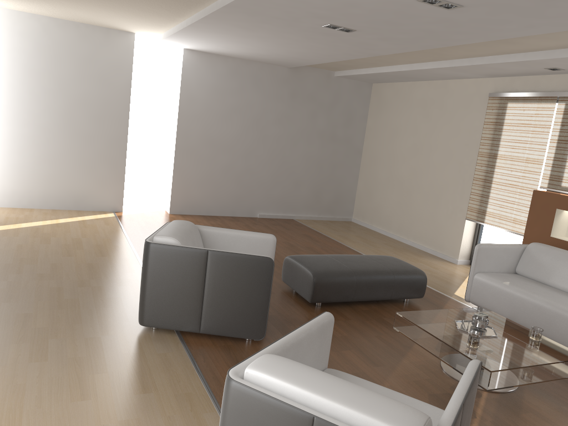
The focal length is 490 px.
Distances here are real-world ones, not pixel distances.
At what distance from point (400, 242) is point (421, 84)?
97.6 inches

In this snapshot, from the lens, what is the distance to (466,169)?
6692 mm

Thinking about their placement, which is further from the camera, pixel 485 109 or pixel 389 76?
pixel 389 76

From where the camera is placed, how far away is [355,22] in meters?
4.27

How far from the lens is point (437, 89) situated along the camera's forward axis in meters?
7.27

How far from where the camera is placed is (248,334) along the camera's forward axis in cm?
345

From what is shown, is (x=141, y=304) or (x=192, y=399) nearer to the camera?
(x=192, y=399)

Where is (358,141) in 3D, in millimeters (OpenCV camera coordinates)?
(1334, -1284, 8864)

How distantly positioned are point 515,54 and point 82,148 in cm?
563

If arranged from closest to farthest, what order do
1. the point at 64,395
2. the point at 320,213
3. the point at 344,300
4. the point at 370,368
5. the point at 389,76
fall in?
the point at 64,395 → the point at 370,368 → the point at 344,300 → the point at 389,76 → the point at 320,213

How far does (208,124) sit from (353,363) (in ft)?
17.0

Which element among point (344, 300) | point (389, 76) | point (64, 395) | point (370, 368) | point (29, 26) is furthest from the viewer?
point (389, 76)

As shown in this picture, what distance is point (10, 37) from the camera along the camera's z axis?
6.36m

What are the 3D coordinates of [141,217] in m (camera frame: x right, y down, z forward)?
(-2.08, 0.07, 7.18)

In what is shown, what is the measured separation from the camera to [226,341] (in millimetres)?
3490

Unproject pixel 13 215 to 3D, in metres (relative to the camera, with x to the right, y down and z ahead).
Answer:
(-3.50, 0.03, 6.35)

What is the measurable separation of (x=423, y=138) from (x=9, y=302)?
5.94 m

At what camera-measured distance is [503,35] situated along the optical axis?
13.4 feet

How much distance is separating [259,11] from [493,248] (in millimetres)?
3185

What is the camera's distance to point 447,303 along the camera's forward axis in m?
5.01

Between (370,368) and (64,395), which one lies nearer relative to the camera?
(64,395)

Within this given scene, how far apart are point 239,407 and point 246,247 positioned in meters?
2.41

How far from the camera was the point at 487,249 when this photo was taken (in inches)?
192
